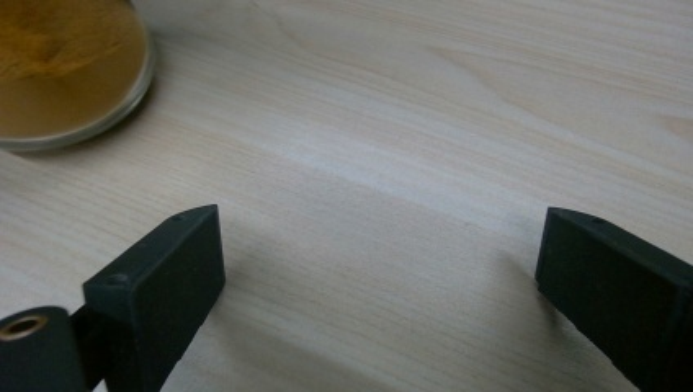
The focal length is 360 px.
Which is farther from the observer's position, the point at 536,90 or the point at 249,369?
the point at 536,90

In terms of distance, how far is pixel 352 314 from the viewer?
74 mm

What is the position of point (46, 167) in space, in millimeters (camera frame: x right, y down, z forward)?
(-78, -7, 92)

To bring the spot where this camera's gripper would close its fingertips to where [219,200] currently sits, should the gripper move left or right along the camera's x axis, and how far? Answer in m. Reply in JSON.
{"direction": "left", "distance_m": 0.040}

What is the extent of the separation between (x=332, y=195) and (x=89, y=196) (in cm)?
6.1

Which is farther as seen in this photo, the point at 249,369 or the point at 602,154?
the point at 602,154

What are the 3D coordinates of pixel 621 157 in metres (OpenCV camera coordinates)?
(0.074, -0.010, 0.094)

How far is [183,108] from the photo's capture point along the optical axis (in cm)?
10.2

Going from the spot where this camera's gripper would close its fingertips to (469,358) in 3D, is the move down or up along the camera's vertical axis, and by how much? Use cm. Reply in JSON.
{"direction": "down", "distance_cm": 2.6}

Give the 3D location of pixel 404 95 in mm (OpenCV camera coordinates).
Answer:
(17, -29, 104)

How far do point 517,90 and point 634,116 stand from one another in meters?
0.03

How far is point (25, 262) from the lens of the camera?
8.0cm

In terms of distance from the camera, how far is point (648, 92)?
10.6 cm

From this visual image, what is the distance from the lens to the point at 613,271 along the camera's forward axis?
5.2 cm

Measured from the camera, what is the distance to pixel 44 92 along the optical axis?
0.08 meters

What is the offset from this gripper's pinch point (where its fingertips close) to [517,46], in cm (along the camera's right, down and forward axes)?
(4.7, -5.5, 0.3)

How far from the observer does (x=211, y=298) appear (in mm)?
61

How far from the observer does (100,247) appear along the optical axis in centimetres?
8.1

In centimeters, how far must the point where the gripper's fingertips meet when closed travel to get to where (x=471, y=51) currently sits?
6.2

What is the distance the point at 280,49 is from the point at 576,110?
91 millimetres

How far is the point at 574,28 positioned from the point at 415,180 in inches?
3.35

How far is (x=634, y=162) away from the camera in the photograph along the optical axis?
0.306 ft

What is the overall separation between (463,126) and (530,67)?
0.03 m

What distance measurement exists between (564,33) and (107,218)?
14.8 cm

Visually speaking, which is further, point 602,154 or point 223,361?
point 602,154
